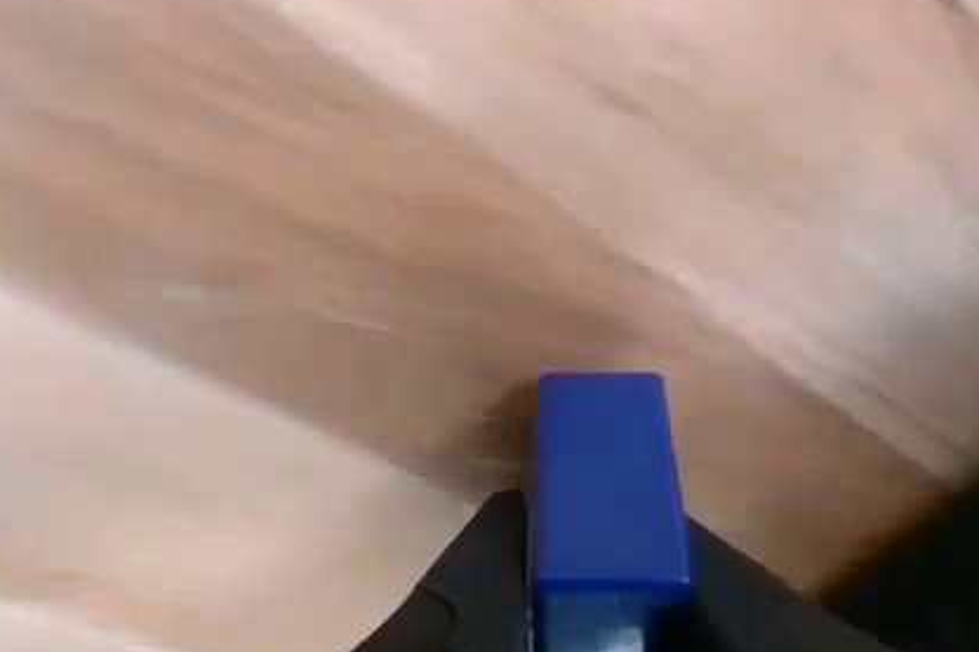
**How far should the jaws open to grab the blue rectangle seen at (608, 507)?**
~0.6 inches

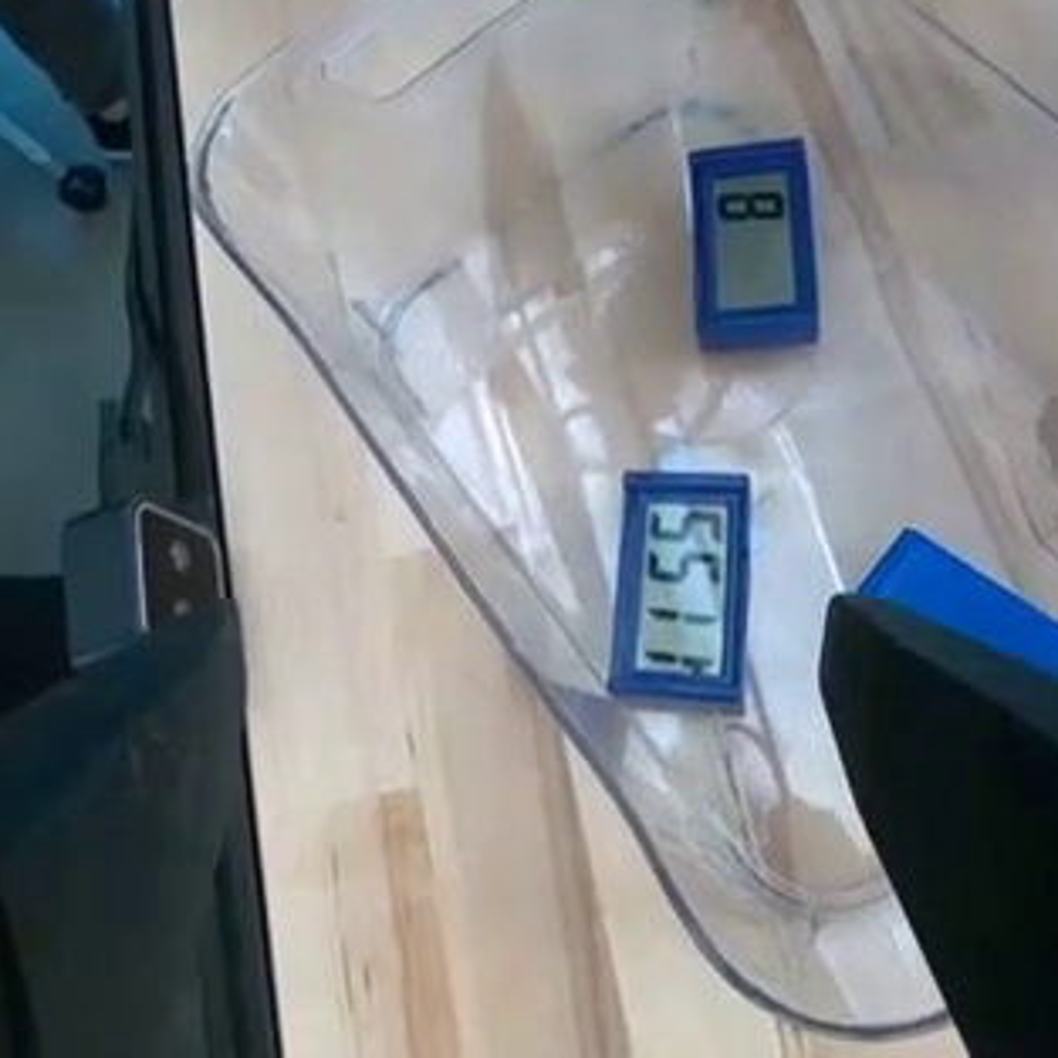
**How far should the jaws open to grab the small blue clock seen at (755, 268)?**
~1.3 inches

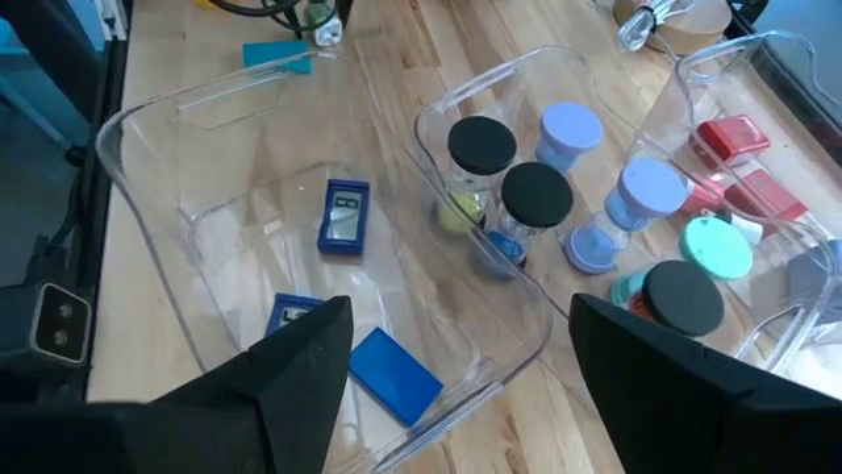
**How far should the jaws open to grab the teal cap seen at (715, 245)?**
~1.8 inches

